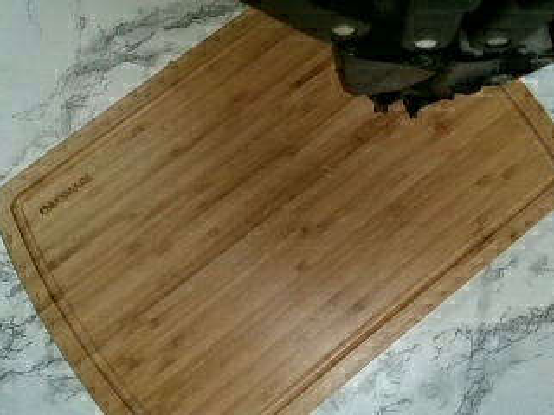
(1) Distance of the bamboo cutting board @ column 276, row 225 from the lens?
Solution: Approximately 16.7 in.
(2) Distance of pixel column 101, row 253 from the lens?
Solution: Approximately 17.1 in.
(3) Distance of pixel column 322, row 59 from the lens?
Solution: Approximately 17.8 in.
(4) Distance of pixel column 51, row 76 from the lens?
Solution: Approximately 19.3 in.
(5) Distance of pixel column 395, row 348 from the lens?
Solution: Approximately 15.9 in.
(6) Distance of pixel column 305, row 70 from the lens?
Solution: Approximately 17.8 in.
